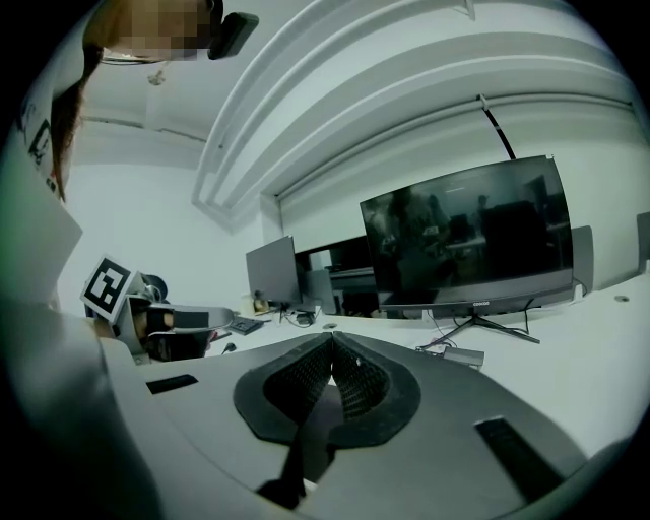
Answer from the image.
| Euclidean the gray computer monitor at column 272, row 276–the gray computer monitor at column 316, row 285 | 29.1 cm |
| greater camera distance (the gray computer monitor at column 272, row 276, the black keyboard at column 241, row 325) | The gray computer monitor |
